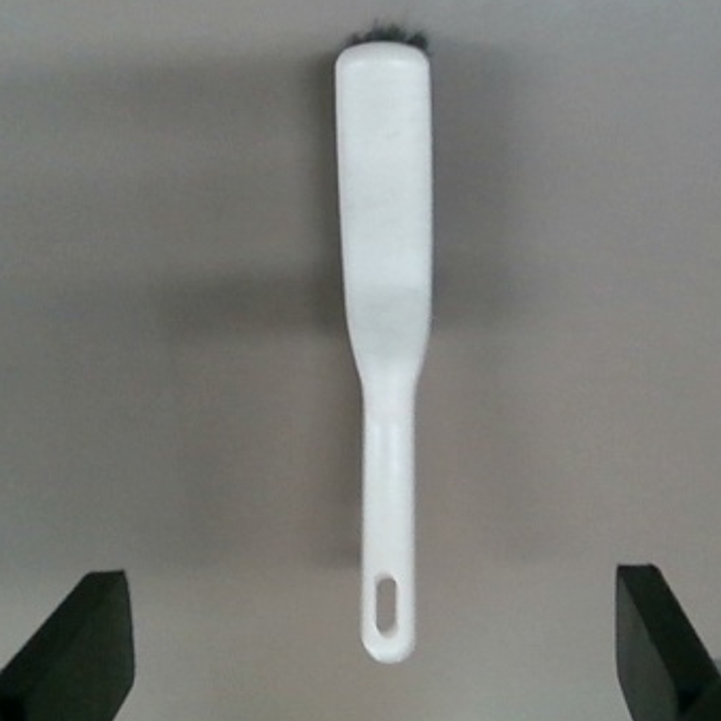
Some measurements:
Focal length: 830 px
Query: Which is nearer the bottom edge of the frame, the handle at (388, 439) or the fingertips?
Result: the fingertips
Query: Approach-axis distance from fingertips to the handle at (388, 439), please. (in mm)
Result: around 210 millimeters
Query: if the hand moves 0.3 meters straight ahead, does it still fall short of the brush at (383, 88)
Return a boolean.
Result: false
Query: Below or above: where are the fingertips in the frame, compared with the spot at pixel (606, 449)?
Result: below
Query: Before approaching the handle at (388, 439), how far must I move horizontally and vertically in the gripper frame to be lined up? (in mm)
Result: left by 6 millimeters, down by 36 millimeters
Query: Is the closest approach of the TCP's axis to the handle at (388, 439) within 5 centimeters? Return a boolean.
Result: true
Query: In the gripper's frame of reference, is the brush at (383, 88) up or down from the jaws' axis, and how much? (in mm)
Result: up by 117 millimeters
